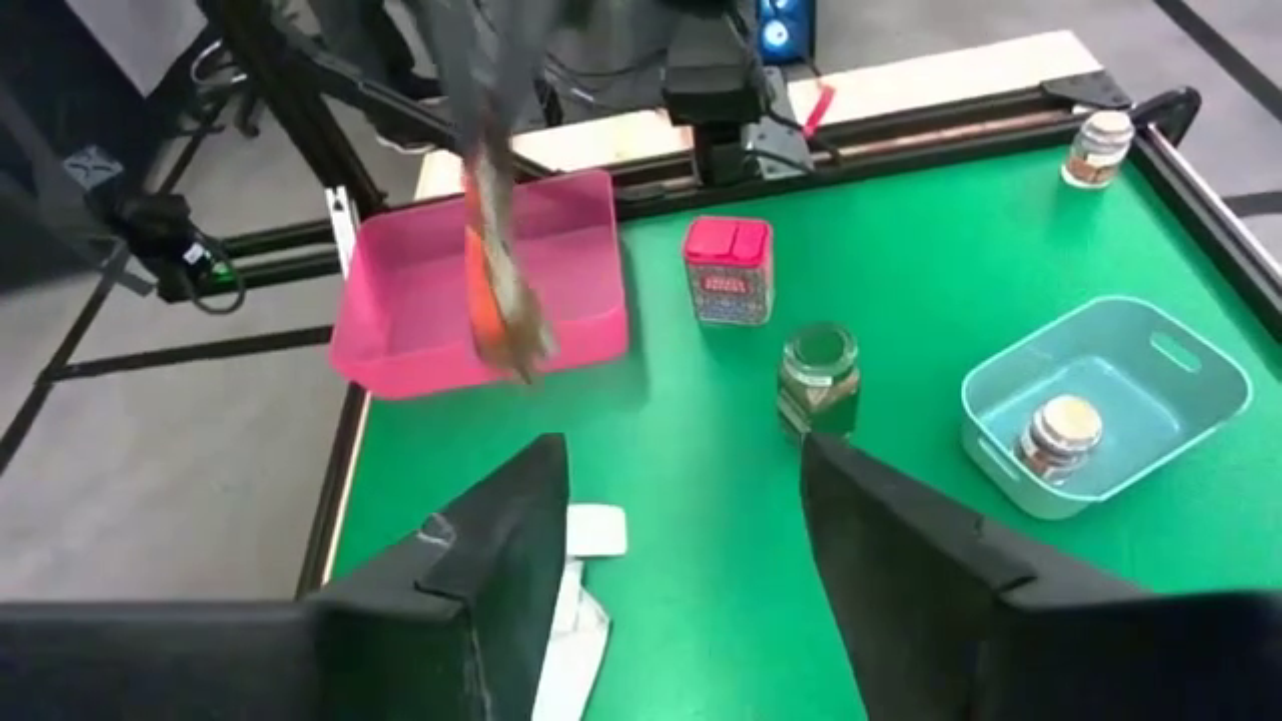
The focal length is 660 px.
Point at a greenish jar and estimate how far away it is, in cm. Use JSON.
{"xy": [818, 381], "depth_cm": 40.2}
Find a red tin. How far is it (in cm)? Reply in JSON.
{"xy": [728, 271], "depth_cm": 51.6}
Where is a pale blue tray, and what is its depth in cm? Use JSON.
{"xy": [1182, 371], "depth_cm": 42.8}
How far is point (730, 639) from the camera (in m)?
0.418
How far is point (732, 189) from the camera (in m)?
0.646
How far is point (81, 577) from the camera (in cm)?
149.8
